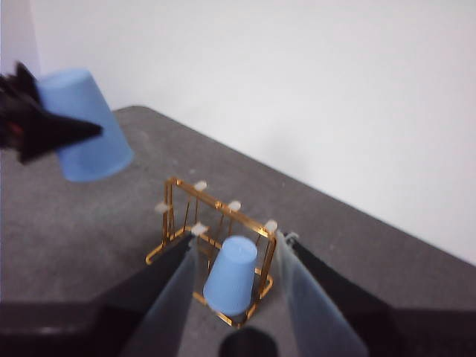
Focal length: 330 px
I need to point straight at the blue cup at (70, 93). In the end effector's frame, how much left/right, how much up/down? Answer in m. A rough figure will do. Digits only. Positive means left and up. (+0.18, +0.03)
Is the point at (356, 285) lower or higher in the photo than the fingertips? lower
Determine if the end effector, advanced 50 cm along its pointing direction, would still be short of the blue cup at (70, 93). no
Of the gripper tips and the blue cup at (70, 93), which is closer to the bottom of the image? the gripper tips
